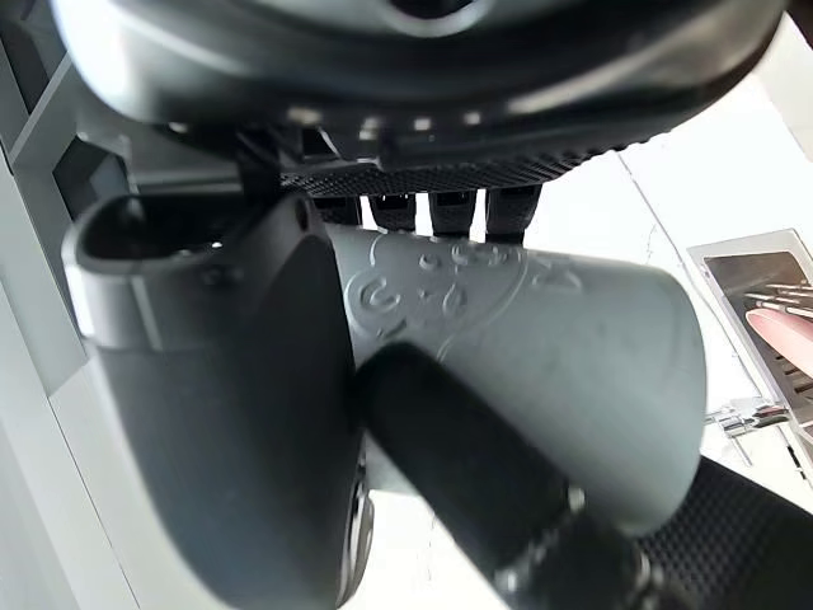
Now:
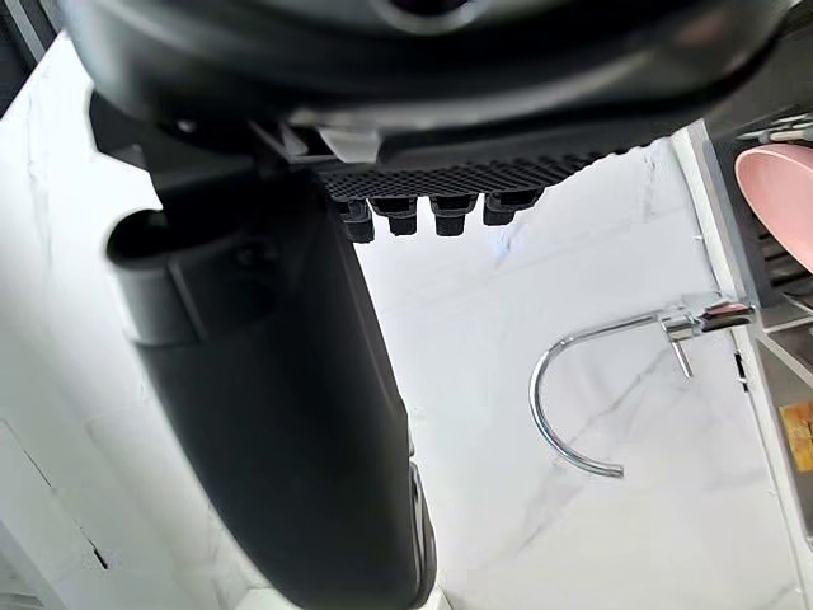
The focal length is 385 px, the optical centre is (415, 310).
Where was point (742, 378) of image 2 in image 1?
[798, 467]
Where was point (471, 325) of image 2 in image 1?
hidden
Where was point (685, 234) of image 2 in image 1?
[725, 351]
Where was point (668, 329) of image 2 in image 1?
[726, 428]
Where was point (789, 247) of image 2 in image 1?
[799, 365]
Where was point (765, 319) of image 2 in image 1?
[798, 417]
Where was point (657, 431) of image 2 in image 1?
hidden
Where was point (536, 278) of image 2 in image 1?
hidden
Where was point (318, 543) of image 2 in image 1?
on the gripper
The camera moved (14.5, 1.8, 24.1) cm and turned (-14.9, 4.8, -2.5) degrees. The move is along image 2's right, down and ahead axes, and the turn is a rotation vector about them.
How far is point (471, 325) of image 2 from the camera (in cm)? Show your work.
In image 1: hidden, so can't triangulate
Depth ≈ 75.7 cm
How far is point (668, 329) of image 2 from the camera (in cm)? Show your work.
In image 1: (726, 428)
Lens distortion: small
Without the rotation = (726, 428) rotated by (14.9, -4.8, 2.5) degrees = (661, 332)
Disparity in x = 661 - 668 = -7 px, too small to triangulate
Depth ≈ 53.1 cm
